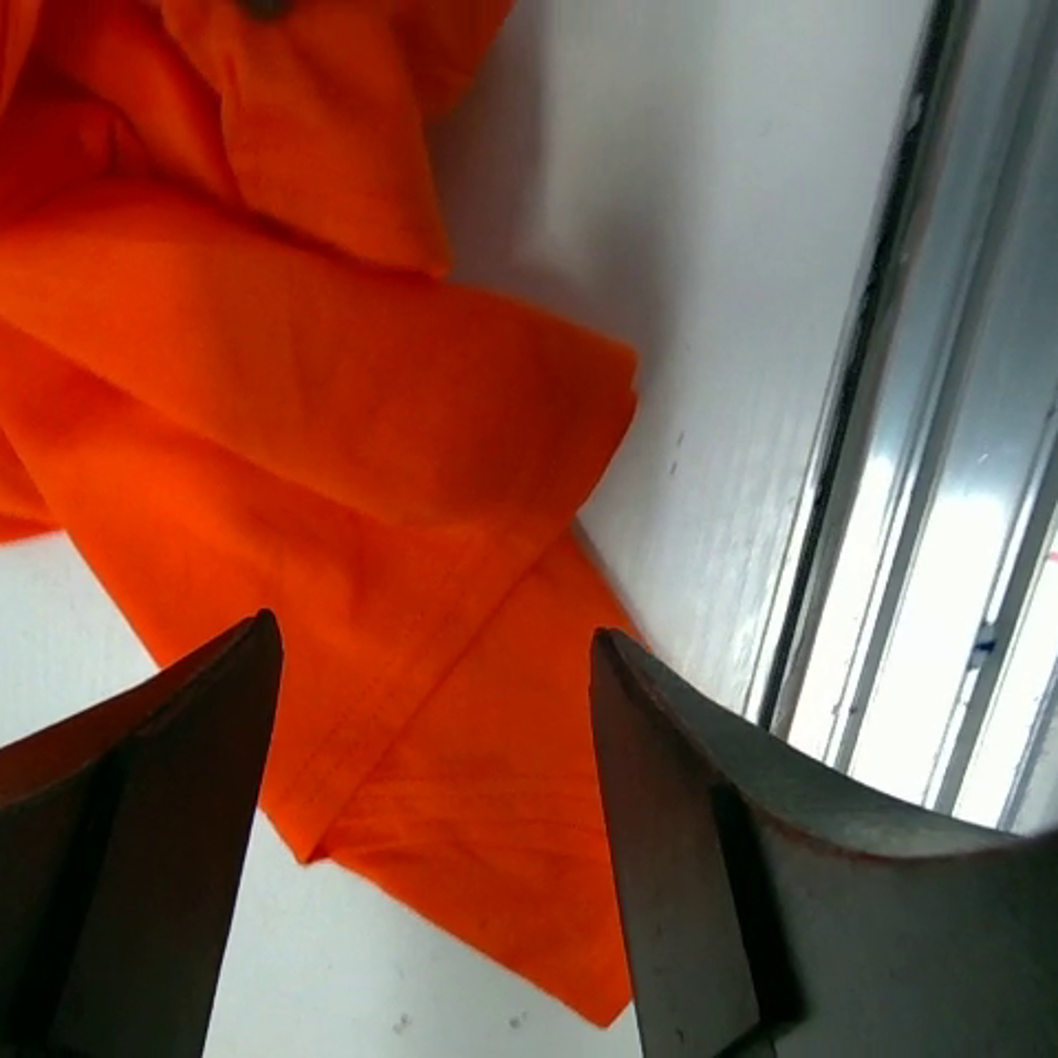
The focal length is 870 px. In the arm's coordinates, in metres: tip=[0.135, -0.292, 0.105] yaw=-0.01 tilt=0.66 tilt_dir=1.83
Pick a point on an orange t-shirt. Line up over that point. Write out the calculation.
Orange t-shirt: at (124, 241)
Going straight down, the gripper lands at: (509, 527)
Error right in the image ≈ -0.087 m
Error up in the image ≈ 0.070 m
Image right, in the arm's axes = (cos(yaw), sin(yaw)) = (cos(-0.01), sin(-0.01)) = (1.000, -0.010)
Image up, in the arm's axes = (-sin(yaw), cos(yaw)) = (0.010, 1.000)
Move = error right * image right + error up * image up = -0.087 * (1.000, -0.010) + 0.070 * (0.010, 1.000) = (-0.086, 0.071) m
Target = tip + move = (0.135, -0.292) + (-0.086, 0.071) = (0.049, -0.221) m
Distance to move = sqrt((-0.086)^2 + 0.071^2) = 0.112 m
Already lined up (within 0.02 m)? 0.112 >= 0.02, so no
